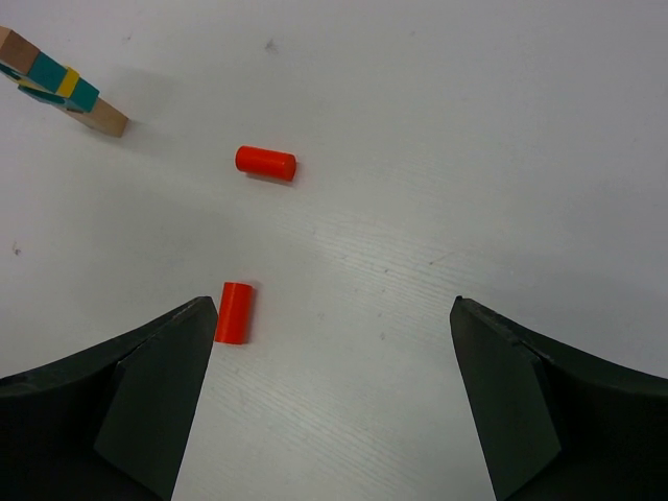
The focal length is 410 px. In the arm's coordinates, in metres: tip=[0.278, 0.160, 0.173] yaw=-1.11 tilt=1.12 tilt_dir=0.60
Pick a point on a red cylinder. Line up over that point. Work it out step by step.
Red cylinder: at (254, 161)
Going straight down, the gripper lands at: (398, 329)
Gap right in the image ≈ -0.116 m
Gap up in the image ≈ 0.145 m
Image right, in the arm's axes = (cos(yaw), sin(yaw)) = (cos(-1.11), sin(-1.11)) = (0.445, -0.896)
Image up, in the arm's axes = (-sin(yaw), cos(yaw)) = (0.896, 0.445)
Move = gap right × image right + gap up × image up = -0.116 × (0.445, -0.896) + 0.145 × (0.896, 0.445) = (0.078, 0.168) m
New position = tip + move = (0.278, 0.160) + (0.078, 0.168) = (0.356, 0.328) m
Length of the move = √(0.078² + 0.168²) = 0.185 m
Lined up to begin with (within 0.02 m)? 0.185 ≥ 0.02, so no
